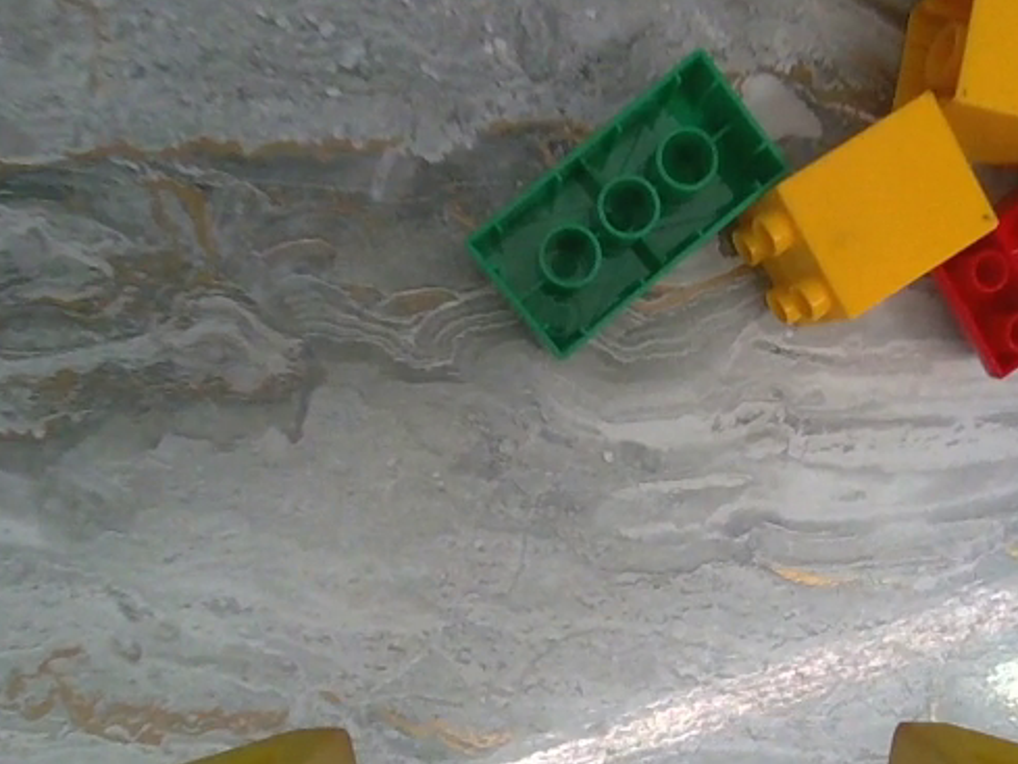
### Please tell me the depth of the green brick at x=683, y=161 as seen from the camera. Roughly is fine.
18 centimetres

### Does the green brick at x=683, y=161 fit in 4.6 centimetres of space side to side? Write 1 for yes and 0 for no.
1

### is the yellow brick at x=881, y=209 thinner than 1.4 centimetres across
Write 1 for yes and 0 for no.
0

### What's your best estimate of how long the green brick at x=683, y=161 is? Roughly is fine.
6 centimetres

### Depth reading at the yellow brick at x=881, y=209? Roughly is fine.
17 centimetres

